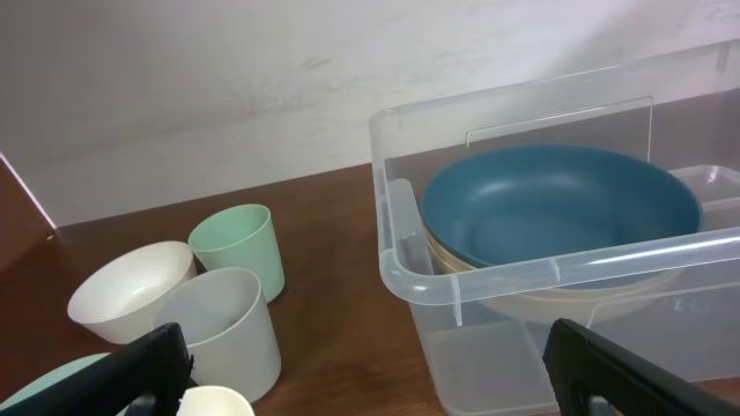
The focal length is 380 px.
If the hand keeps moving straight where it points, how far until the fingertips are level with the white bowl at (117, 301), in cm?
24.3 cm

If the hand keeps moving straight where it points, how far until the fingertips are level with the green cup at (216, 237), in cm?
24.9 cm

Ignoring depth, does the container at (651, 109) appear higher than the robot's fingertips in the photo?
Yes

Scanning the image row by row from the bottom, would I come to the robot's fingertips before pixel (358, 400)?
No

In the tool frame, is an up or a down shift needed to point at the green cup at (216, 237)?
Down

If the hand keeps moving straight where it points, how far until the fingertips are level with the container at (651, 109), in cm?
32.2 cm

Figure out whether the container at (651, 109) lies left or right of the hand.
Right

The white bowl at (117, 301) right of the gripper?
No

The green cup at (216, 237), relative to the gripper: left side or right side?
Left

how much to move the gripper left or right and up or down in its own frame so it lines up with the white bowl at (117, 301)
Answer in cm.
Left: 27.2 cm / down: 19.2 cm

